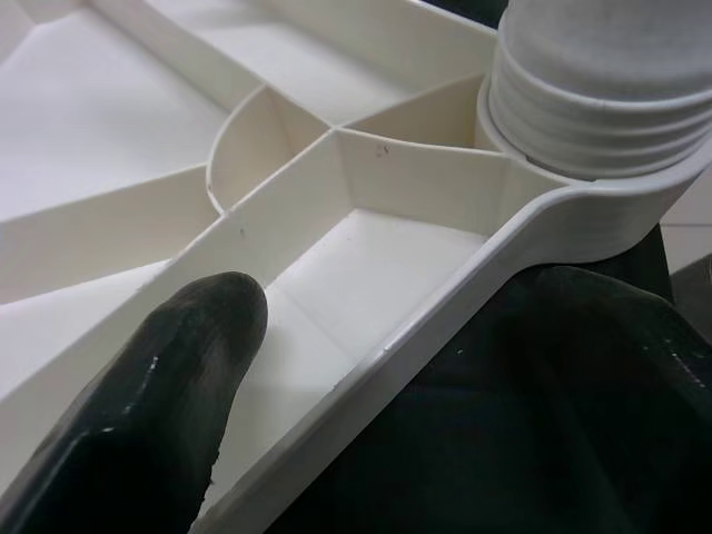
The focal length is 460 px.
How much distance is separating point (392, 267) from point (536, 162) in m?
0.048

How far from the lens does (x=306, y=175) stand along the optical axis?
0.121 m

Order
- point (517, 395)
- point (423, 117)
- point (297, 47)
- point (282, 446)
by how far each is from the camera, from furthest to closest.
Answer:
point (297, 47), point (423, 117), point (517, 395), point (282, 446)

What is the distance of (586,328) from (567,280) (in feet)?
0.036

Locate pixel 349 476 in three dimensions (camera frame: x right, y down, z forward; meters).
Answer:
(-0.002, 0.047, 0.100)

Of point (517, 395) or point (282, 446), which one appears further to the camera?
point (517, 395)

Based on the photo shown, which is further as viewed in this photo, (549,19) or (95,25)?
(95,25)

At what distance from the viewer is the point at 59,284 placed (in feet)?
0.451

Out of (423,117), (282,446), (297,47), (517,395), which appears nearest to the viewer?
(282,446)

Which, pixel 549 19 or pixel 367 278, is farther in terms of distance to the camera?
pixel 367 278

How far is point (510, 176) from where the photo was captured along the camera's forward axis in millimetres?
103

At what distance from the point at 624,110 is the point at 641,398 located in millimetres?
52

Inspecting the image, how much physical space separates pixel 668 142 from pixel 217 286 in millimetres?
92

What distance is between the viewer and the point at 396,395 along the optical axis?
0.358ft

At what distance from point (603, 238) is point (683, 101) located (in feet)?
0.120

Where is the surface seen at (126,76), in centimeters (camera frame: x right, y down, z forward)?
(-10.3, -8.5, 19.9)

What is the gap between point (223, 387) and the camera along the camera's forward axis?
71 mm

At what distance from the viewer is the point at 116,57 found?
0.208 metres

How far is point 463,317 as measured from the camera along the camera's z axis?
10.9 cm

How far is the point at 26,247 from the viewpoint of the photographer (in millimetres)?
126

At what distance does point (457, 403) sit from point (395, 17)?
0.408 ft

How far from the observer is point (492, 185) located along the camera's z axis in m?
0.111

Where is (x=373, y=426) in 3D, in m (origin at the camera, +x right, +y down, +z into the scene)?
(0.004, 0.038, 0.106)
